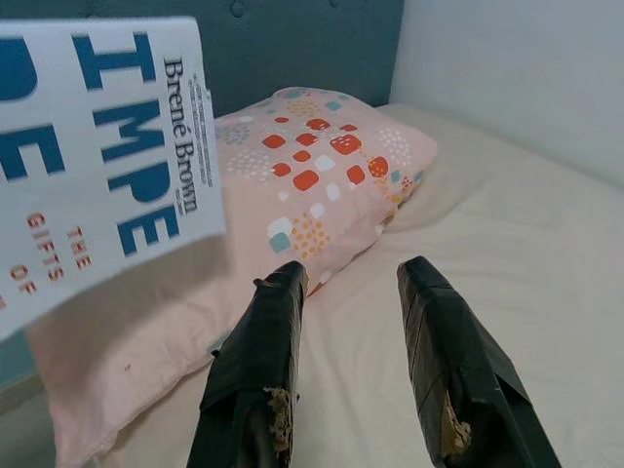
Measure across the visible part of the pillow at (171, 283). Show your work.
Real size: about 54.8 cm
Opposite edges: (46, 388), (378, 111)
Apparent size = sqrt((378 - 46)^2 + (388 - 111)^2) = 432 px
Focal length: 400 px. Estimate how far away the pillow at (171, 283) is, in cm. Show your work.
Distance = focal length * real size / apparent size = 400 * 54.8 / 432 = 50.7 cm
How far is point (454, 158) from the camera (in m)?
0.78
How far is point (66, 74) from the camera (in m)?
0.20
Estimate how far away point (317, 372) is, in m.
0.42
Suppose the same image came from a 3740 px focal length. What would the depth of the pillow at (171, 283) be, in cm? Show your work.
Distance = focal length * real size / apparent size = 3740 * 54.8 / 432 = 474.4 cm
